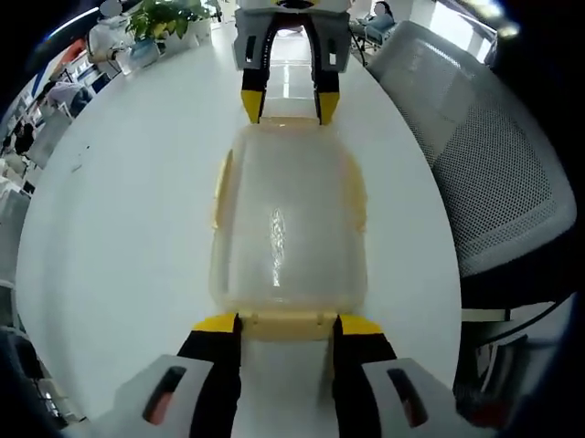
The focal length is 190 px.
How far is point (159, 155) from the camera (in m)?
0.180
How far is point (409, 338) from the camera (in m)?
0.114
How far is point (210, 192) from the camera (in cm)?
15.9
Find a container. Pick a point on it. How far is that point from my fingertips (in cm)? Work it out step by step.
Where the fingertips would meet: pixel (286, 300), depth ≈ 12.4 cm
Container: pixel (287, 253), depth ≈ 13.5 cm
Ahead = object depth − fingertip depth = 13.5 − 12.4 = 1.1 cm
Right of the fingertips ≈ 0.1 cm
Down from the fingertips ≈ -3.1 cm
Distance = √(ahead² + right² + down²) = √(1.1² + 0.1² + (-3.1)²) = 3.3 cm
